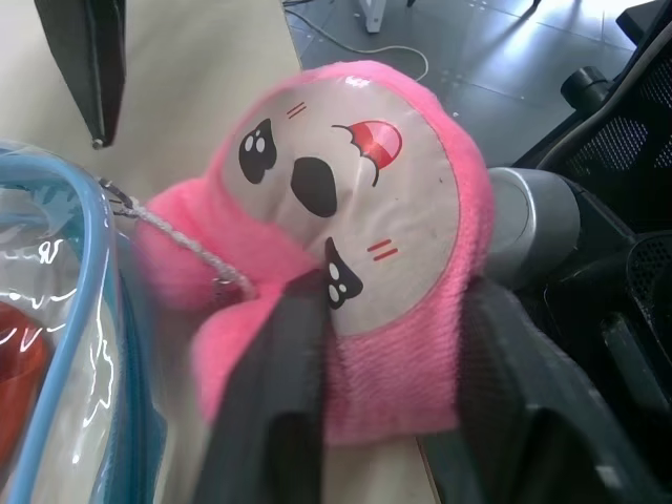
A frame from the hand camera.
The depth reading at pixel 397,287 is 7.9 centimetres.
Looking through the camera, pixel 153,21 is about 20.4 centimetres away.
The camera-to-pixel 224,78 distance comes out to 19.0 centimetres.
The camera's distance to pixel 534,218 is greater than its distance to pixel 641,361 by 6.9 centimetres.
